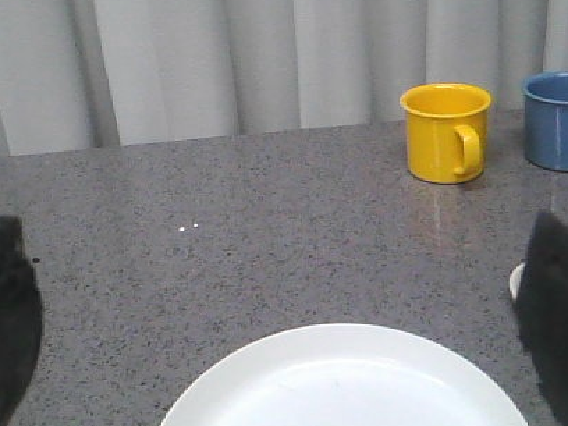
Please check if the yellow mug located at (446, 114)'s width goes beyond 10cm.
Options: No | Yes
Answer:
No
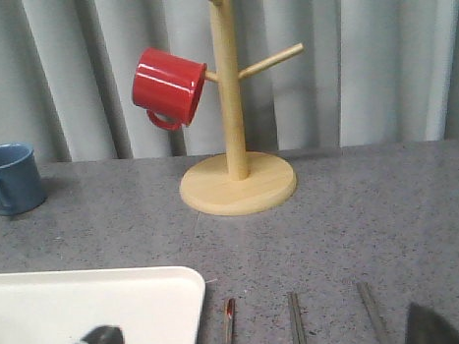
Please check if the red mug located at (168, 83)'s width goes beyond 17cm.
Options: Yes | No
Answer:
No
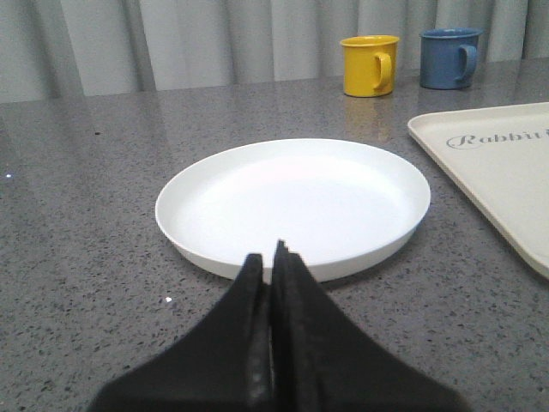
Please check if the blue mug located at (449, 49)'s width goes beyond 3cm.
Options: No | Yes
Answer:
Yes
